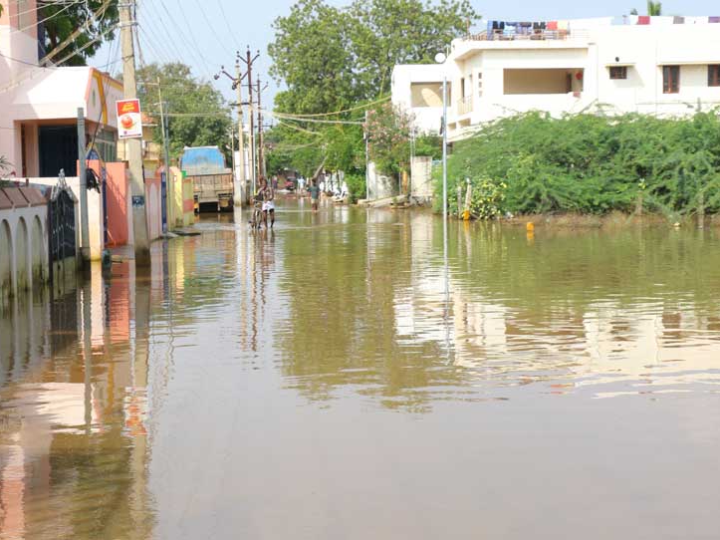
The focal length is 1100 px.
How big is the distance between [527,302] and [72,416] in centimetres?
898

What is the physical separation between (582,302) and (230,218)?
129 feet

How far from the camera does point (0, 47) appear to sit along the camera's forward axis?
108 ft

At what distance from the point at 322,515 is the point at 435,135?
204 ft

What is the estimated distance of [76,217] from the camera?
24762 mm

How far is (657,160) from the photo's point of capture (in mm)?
39754

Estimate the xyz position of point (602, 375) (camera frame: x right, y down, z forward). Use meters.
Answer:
(2.39, 1.04, 10.76)

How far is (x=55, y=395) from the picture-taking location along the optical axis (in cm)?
1034

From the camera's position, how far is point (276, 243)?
32687 millimetres

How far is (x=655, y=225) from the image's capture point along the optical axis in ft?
126

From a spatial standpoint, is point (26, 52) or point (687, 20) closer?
point (26, 52)

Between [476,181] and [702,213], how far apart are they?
31.7ft

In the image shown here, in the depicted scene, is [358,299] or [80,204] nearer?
[358,299]

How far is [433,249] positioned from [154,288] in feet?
32.9

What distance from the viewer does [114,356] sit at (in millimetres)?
12611

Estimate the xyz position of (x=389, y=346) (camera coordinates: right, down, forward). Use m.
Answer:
(0.35, 0.89, 12.78)

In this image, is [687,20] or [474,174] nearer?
[474,174]

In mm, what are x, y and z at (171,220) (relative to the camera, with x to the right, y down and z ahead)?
(-7320, -1917, 42680)

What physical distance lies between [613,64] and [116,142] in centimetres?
2442

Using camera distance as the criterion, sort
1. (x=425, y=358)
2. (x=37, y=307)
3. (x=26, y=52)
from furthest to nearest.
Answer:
(x=26, y=52) > (x=37, y=307) > (x=425, y=358)

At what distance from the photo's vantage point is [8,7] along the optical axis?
1281 inches

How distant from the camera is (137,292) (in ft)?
64.4

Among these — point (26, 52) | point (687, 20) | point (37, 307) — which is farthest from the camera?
point (687, 20)
